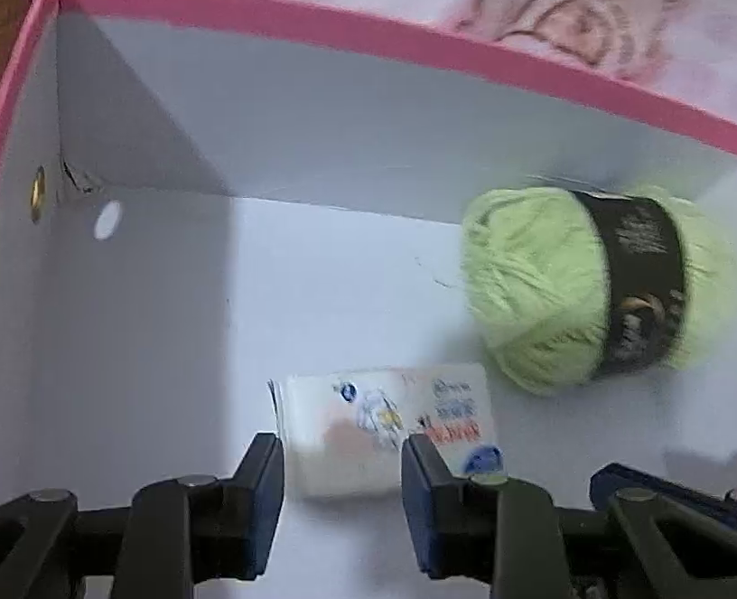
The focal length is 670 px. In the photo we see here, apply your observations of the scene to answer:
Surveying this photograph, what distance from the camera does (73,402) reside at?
0.704 feet

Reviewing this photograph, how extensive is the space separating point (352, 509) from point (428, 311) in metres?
0.09

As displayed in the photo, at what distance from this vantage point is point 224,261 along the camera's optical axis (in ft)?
0.84

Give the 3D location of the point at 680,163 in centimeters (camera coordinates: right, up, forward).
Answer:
(13.1, 5.6, 25.8)

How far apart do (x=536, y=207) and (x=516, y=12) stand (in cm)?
7.3

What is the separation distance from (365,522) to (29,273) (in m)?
0.14

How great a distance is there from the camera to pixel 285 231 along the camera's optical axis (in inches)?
10.63

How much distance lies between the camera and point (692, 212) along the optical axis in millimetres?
260

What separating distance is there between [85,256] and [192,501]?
16.5cm

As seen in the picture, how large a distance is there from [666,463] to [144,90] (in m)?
0.27

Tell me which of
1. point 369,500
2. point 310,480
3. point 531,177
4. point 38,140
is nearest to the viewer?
point 38,140

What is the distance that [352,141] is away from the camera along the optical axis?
23.8 cm

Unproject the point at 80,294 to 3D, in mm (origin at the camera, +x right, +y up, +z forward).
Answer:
(-105, 2, 230)

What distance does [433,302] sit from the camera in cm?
28.1

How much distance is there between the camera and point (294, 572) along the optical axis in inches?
8.61

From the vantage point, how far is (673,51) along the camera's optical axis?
9.90 inches

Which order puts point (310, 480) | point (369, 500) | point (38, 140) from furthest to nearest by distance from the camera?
1. point (369, 500)
2. point (310, 480)
3. point (38, 140)

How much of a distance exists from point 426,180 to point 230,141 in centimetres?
7.9

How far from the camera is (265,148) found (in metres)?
0.24

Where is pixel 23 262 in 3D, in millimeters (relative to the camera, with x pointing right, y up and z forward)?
(-102, 11, 182)

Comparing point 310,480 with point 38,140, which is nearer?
point 38,140

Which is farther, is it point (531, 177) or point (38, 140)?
point (531, 177)
